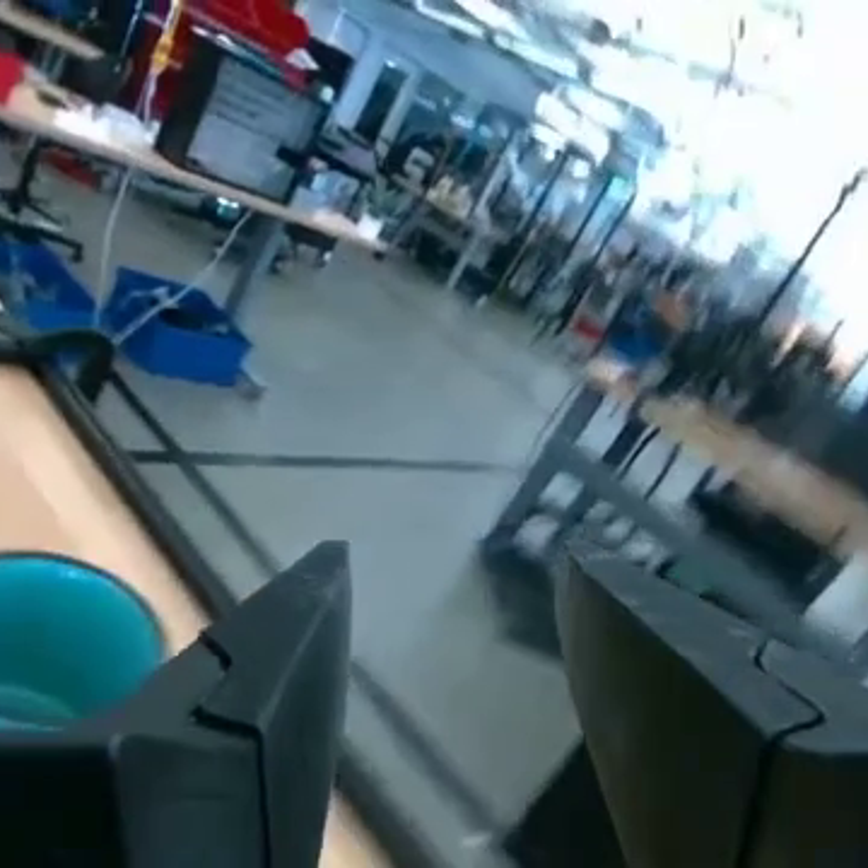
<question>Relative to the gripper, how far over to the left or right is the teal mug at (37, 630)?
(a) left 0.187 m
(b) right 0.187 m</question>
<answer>a</answer>
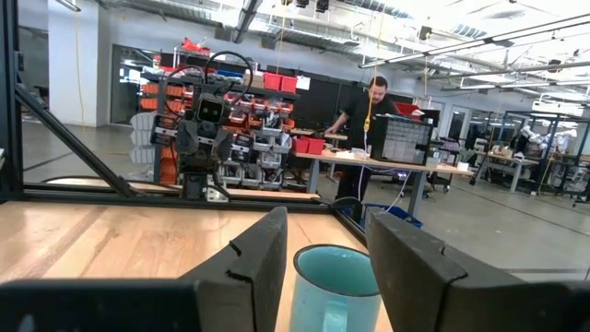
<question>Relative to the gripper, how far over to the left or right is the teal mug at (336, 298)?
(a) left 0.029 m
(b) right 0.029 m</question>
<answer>b</answer>
